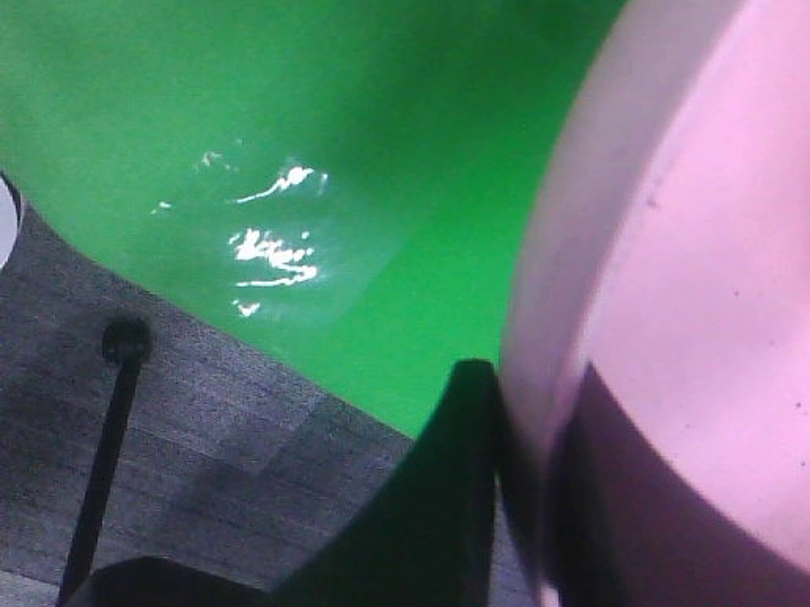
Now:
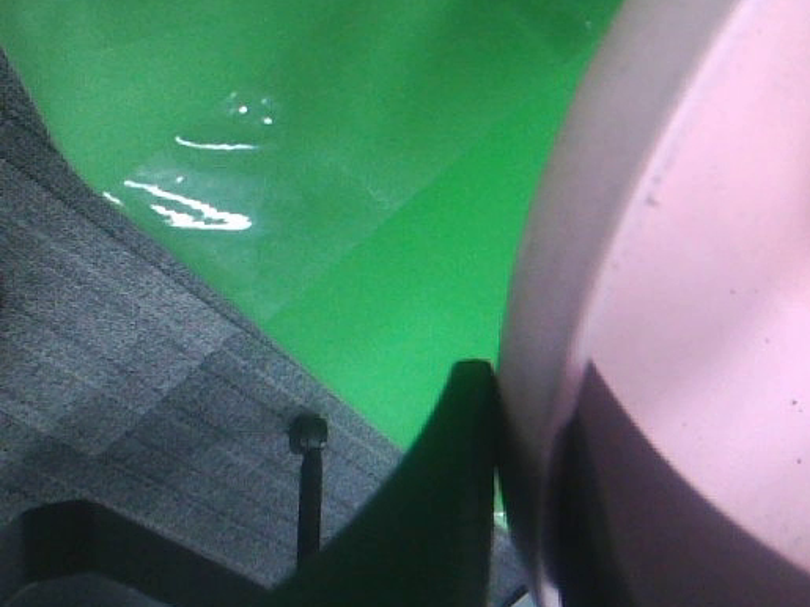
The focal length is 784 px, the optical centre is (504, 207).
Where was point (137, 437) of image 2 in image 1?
[292, 458]
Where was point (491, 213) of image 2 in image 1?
[510, 226]
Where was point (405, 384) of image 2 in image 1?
hidden
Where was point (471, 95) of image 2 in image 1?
[460, 107]
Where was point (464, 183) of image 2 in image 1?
[474, 199]
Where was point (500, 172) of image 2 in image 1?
[511, 182]
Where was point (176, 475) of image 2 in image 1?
[333, 490]
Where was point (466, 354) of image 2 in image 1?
hidden
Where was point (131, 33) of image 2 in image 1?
[88, 105]
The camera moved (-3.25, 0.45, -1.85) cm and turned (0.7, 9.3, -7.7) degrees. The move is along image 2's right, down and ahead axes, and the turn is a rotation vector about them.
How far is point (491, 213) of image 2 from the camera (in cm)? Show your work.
In image 1: (510, 226)
Lens distortion: small
With the camera's turn undone = (510, 226) rotated by (-0.7, -9.3, 7.7) degrees = (379, 228)
Parallax in x = 379 − 491 = -112 px
Pixels from centre = 379 − 504 = -125 px
Depth = (focal length × move right − pixels from centre × move ahead) / parallax = (784 × (-3.25) − (-125) × (-1.85)) / (-112) = (-2548 − 231.25) / (-112) = -2779.25 / (-112) = 24.8 cm
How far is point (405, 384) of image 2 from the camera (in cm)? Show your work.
In image 1: hidden, so can't triangulate
Depth ≈ 26.8 cm
